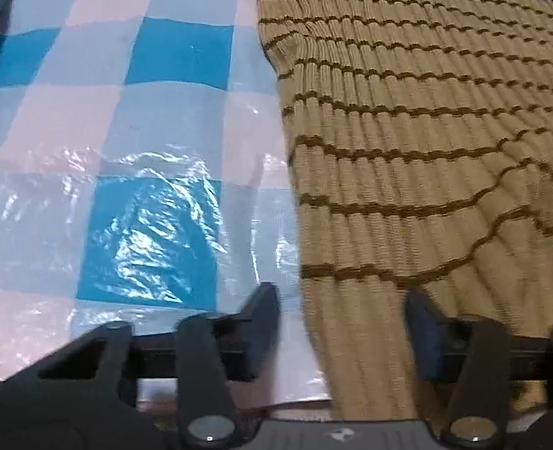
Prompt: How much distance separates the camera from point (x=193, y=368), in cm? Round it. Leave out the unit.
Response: 8

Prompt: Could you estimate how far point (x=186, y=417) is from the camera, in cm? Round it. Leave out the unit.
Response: 7

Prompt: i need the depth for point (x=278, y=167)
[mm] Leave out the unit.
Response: 190

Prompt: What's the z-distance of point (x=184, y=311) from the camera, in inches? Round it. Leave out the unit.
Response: 6

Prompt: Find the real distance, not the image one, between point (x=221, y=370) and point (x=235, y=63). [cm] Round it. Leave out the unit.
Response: 18

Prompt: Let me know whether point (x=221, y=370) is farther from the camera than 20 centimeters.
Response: no

